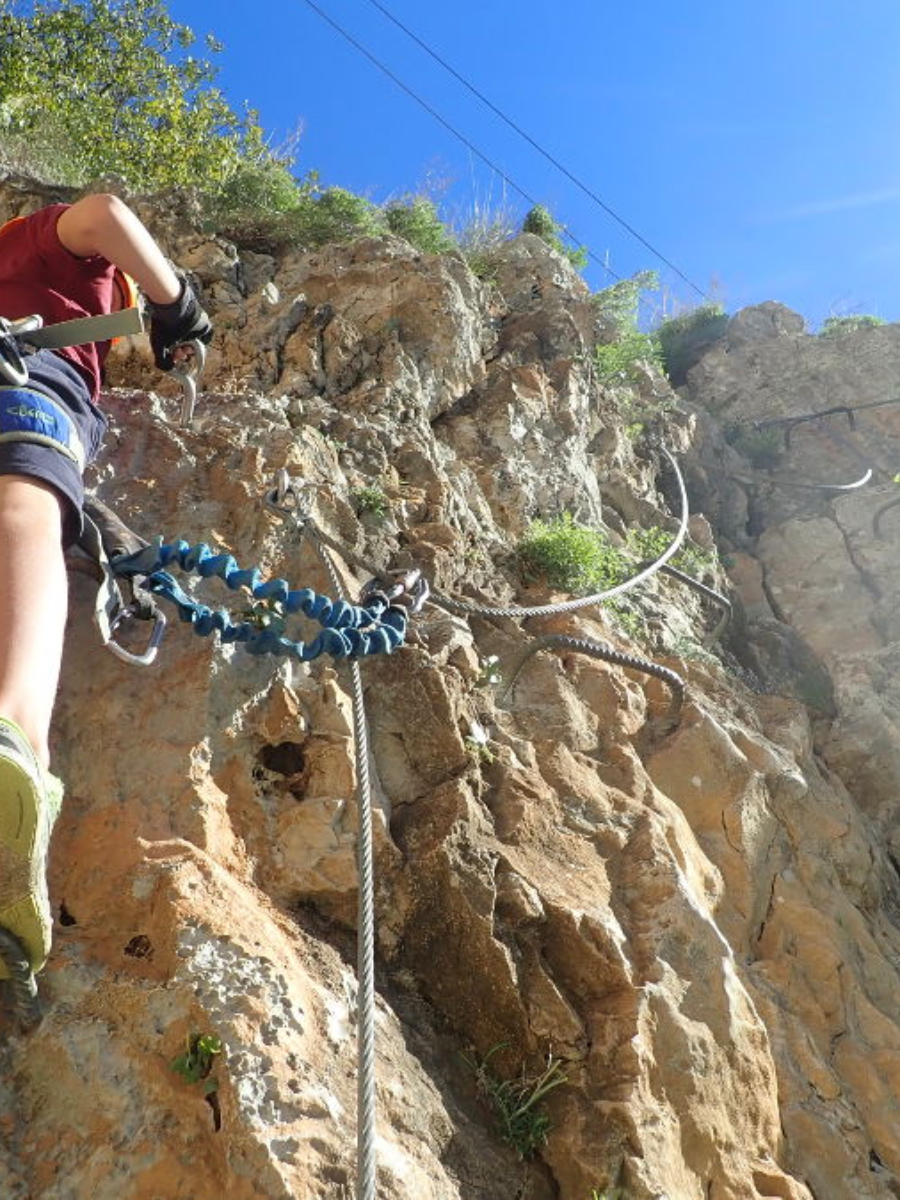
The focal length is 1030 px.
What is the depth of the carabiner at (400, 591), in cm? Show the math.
Opposite edges: (363, 591), (430, 591)
Physical size ≈ 24.1 cm
Size in pixels = 430 − 363 = 67 px
Distance = focal length × physical size / size in pixels = 1030 × 24.1 / 67 = 370.5 cm
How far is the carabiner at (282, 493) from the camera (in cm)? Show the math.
Opposite edges: (285, 467), (285, 517)
Physical size ≈ 17.6 cm
Size in pixels = 517 − 467 = 50 px
Distance = focal length × physical size / size in pixels = 1030 × 17.6 / 50 = 362.6 cm
